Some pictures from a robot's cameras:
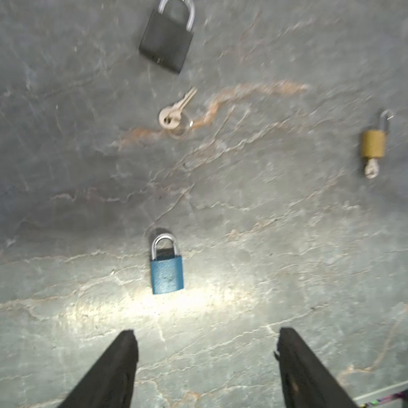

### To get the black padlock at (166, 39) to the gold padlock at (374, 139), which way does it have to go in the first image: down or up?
down

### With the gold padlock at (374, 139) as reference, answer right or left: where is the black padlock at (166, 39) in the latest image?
left

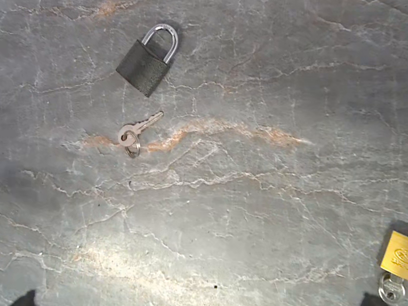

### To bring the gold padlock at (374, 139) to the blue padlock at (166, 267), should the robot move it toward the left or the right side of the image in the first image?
left

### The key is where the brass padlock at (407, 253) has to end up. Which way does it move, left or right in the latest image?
left

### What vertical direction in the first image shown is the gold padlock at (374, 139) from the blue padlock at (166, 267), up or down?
up

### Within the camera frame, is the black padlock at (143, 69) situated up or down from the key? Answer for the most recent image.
up

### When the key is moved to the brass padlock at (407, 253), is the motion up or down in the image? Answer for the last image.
down

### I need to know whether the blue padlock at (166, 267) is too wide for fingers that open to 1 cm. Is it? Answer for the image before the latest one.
Yep.

